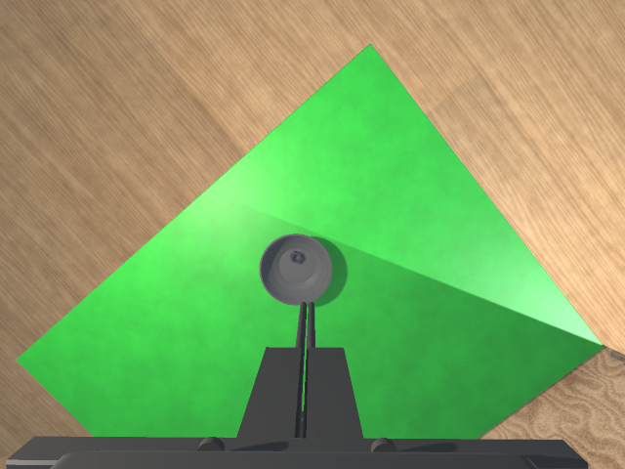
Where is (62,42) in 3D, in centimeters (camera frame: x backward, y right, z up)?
(-106.3, -107.1, 82.4)

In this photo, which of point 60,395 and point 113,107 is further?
point 113,107

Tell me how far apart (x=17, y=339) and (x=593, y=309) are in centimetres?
276.1

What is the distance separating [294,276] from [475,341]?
364 millimetres

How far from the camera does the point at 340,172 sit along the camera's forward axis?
0.439 m

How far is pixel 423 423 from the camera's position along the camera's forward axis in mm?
487

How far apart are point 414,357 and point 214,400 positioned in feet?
1.306

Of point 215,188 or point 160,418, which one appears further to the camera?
point 160,418

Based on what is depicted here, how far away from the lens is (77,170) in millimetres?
1117

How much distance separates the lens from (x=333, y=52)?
1059 millimetres

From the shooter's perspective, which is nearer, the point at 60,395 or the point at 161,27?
the point at 60,395

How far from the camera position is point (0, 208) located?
1137mm

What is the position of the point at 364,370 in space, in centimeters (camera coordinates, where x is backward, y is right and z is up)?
(-47.7, 10.1, -26.2)

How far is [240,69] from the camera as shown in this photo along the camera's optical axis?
1069 mm

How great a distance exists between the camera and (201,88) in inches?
42.43

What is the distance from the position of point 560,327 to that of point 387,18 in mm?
1241

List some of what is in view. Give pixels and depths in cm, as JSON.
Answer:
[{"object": "bowl", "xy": [292, 275], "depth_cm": 45.5}]

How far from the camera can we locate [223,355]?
1.561 feet
